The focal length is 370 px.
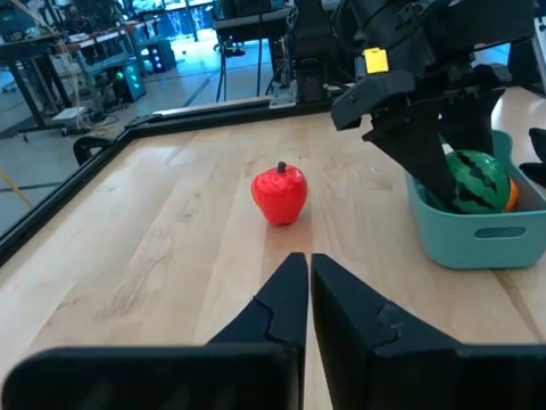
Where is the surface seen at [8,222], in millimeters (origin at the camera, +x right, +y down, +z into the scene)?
(-1750, 117, 2432)

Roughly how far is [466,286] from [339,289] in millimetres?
235

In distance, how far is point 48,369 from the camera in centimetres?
3.6

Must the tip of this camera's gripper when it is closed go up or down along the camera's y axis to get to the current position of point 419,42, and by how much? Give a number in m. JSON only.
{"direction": "up", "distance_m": 0.139}

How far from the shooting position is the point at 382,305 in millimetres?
72

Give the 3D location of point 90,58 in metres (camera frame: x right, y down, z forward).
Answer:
(-2.041, -1.634, 4.128)

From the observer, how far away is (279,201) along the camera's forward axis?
0.36 meters

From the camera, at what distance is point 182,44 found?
4936mm

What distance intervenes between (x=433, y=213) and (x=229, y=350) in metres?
0.25

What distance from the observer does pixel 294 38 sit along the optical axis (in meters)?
0.61

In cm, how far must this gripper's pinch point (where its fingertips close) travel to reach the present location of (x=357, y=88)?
17.0

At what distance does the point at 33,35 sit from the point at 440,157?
444.9 cm

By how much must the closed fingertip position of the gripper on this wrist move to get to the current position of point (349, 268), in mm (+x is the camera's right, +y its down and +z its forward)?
(54, 34, 204)

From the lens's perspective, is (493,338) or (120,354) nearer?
(120,354)

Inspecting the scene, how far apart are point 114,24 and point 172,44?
854 millimetres

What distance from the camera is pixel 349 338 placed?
0.07 metres

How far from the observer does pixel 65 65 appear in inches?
145.23

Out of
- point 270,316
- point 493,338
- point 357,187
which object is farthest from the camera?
point 357,187

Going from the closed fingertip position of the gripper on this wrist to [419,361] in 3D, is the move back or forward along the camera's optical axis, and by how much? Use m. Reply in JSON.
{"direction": "back", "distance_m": 0.066}

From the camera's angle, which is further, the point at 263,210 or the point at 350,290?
the point at 263,210

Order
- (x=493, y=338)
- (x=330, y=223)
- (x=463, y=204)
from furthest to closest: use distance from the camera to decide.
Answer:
1. (x=330, y=223)
2. (x=463, y=204)
3. (x=493, y=338)

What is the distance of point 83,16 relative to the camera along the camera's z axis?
3.83 metres

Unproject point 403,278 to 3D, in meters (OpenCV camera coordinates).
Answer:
(0.104, 0.058, 0.291)

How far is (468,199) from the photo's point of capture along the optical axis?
0.26m

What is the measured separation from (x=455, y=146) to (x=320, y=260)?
0.26m

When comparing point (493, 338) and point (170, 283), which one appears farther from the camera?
point (170, 283)

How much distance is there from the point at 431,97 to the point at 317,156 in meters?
0.25
